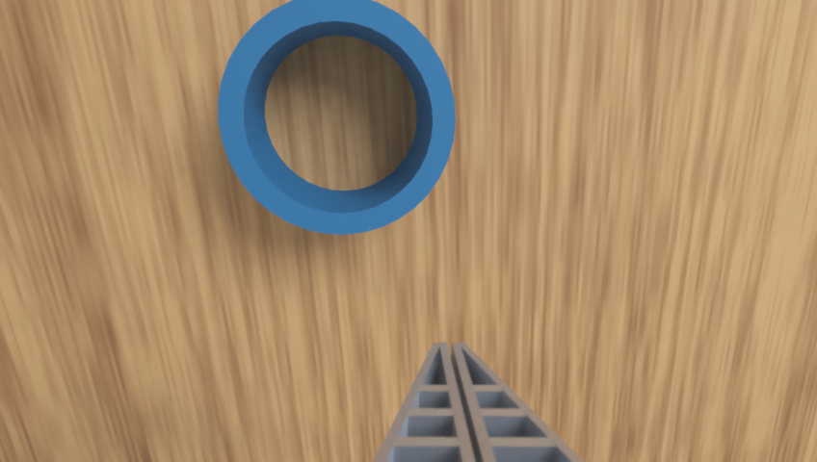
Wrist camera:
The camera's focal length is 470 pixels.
The gripper should point straight at the roll of tape at <259, 148>. How far must it move in each in-plane direction? A rough figure will do.

72 mm left; 26 mm up

Camera view: the spot at pixel <519, 340> left or right of the gripper?

right

How far must the arm move sideways so the gripper is aligned with the spot at pixel <777, 209>? A rough figure will do.

216 mm right

how far is the spot at pixel <90, 312> off the gripper centerline, left or right? A rough figure will do.

176 mm left

